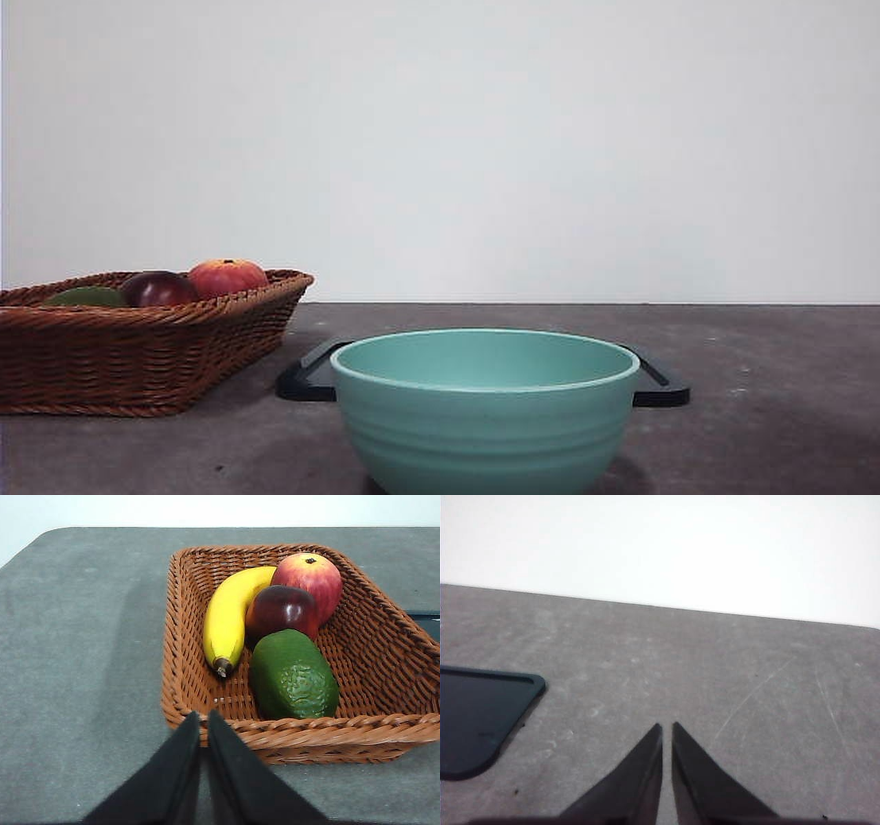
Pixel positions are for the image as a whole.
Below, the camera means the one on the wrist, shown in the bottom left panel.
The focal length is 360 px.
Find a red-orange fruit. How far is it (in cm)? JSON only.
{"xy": [310, 578], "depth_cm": 33.6}
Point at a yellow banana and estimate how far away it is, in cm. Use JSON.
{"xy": [229, 613], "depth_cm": 32.4}
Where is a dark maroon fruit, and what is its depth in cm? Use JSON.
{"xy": [282, 610], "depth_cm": 30.1}
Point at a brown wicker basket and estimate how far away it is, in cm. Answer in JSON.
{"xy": [191, 683], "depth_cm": 25.2}
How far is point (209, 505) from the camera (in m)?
0.697
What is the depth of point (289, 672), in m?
0.238
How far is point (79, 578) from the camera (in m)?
0.507
